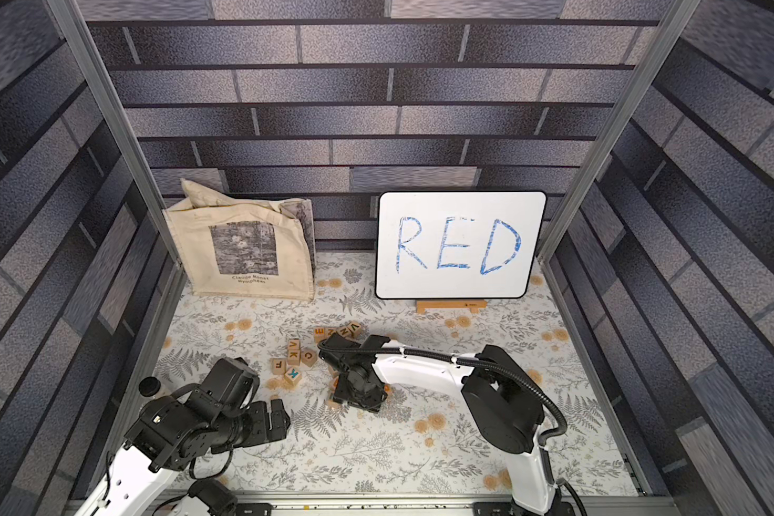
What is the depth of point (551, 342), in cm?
102.8
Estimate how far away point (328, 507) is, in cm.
79.1
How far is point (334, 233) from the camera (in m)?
1.228
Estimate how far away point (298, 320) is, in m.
1.074
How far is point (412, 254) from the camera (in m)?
0.998
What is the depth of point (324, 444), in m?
0.860
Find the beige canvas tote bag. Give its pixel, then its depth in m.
(254, 248), 1.022 m
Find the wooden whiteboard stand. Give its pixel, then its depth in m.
(421, 306), 1.068 m
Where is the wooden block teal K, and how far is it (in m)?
(292, 375), 0.932 m
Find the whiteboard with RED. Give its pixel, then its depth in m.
(431, 245), 0.983 m
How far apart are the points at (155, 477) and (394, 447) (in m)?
0.549
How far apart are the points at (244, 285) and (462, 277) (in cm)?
61.1
